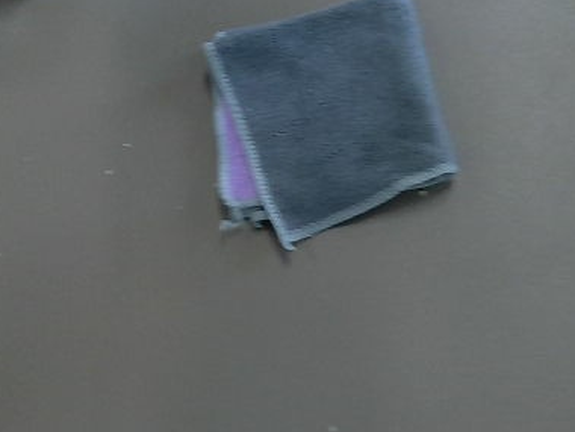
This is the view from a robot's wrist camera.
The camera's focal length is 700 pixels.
### Which lies at the greater depth: the surface at (100, 112) or the surface at (539, 322)?
surface at (100, 112)

### Calculate the distance from the surface at (100, 112) to the surface at (486, 58). Answer in cm. Just the number.
23.3

### Could you work out the distance between the surface at (388, 126) and the surface at (539, 322), in cm? Just the number.
13.3

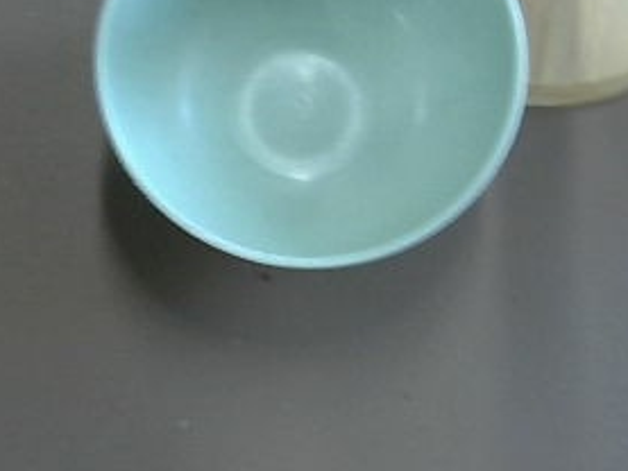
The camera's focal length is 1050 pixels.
### Calculate the distance from the surface at (225, 442) to the surface at (601, 202). Answer in cm. Just the number.
15.9

### Could you work out the distance between the surface at (12, 354) and the surface at (456, 252), in cm? Just the number.
16.0

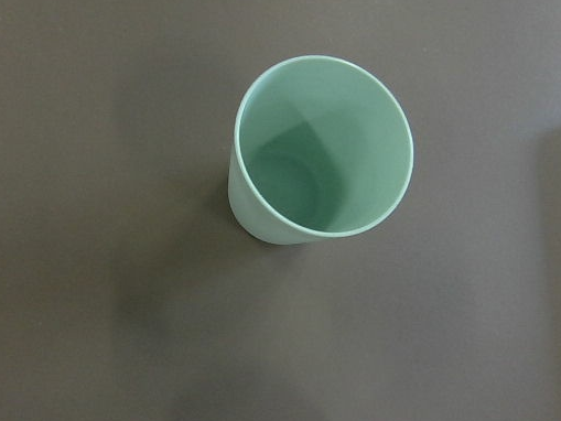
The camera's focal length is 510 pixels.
### Calculate the distance from the surface at (14, 328) to the surface at (428, 176). Answer in cm. Just the number.
23.8

### Could you work out the distance between the surface at (379, 303) and the surface at (494, 414), in cm? Just the number.
9.0

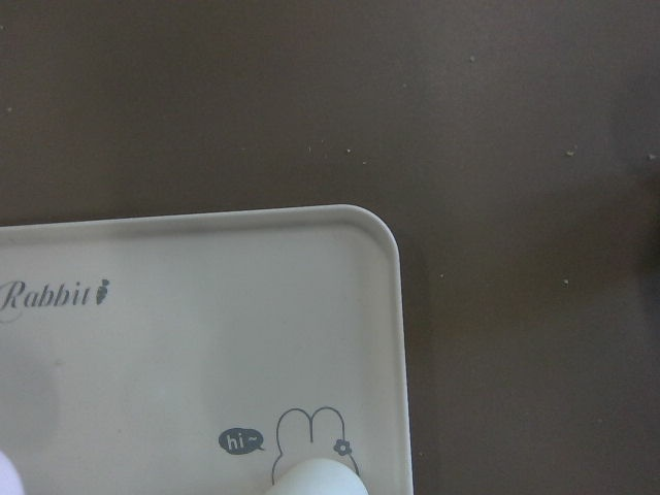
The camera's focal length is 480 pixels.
### Calculate the distance from the surface at (75, 111) to the surface at (372, 327). Answer in cm. Just the number.
25.1

### Could you work out the distance between the surface at (219, 113) and the surface at (421, 205), in cm? Just the number.
14.6

